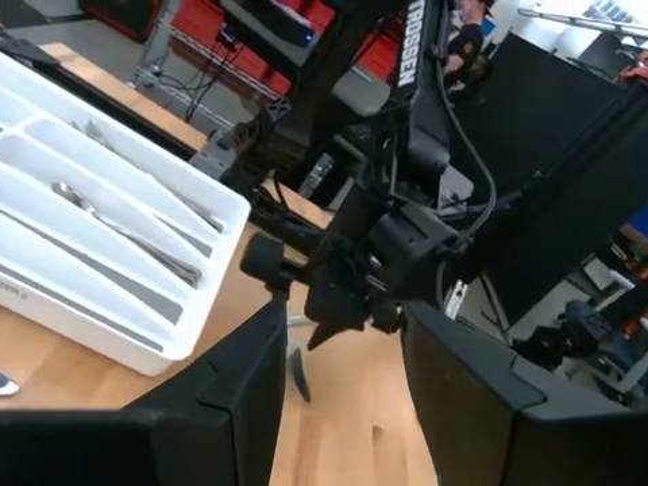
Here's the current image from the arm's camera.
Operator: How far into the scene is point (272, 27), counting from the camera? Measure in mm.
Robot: around 1060 mm
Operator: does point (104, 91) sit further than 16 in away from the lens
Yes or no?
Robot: yes
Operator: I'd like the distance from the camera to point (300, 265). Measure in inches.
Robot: around 18.4 in
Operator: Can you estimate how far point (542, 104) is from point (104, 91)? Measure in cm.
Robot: around 355.3 cm
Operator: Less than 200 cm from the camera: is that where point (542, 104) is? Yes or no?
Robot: no
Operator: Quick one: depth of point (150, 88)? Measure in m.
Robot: around 2.351 m
